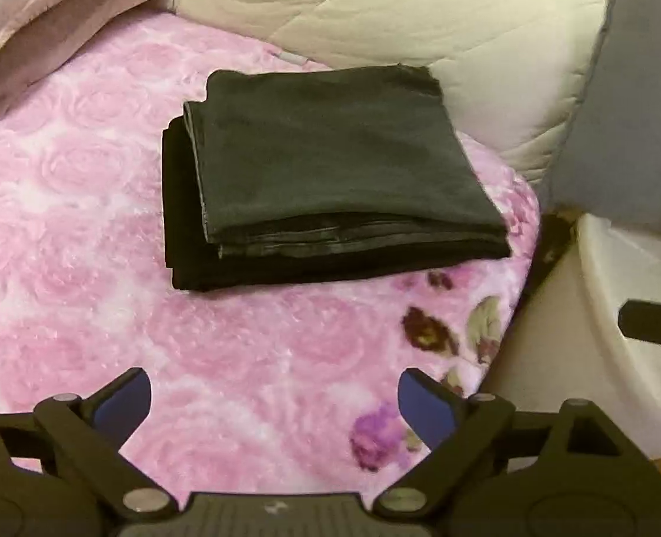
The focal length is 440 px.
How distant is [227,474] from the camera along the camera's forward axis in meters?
0.31

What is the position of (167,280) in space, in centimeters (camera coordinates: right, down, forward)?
(-15.5, 1.1, 40.2)

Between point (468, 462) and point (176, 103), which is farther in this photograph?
point (176, 103)

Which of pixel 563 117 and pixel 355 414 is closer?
pixel 355 414

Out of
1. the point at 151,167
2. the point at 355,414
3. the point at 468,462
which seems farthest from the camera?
the point at 151,167

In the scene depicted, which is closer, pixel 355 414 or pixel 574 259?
pixel 355 414

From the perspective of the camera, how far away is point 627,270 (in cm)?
53.3

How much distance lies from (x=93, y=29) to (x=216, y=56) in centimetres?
23.2

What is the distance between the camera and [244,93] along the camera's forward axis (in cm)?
45.8

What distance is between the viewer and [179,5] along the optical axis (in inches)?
26.36

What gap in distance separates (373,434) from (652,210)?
20.90 inches

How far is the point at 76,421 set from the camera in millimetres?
78

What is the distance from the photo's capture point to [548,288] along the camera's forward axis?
635 mm

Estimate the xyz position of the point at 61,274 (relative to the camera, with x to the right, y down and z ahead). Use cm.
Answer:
(-26.8, 0.5, 38.5)

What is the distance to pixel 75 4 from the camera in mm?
538

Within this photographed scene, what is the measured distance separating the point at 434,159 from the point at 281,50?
1.118 feet

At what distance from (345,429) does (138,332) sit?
201mm

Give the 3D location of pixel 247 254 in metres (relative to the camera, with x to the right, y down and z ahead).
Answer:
(-0.076, -0.013, 0.402)

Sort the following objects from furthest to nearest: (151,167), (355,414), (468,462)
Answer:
1. (151,167)
2. (355,414)
3. (468,462)

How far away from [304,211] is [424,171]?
0.16 metres

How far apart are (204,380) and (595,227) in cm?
55.6

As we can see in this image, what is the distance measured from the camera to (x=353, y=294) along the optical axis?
0.42 meters

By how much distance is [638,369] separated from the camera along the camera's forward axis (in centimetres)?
41.5
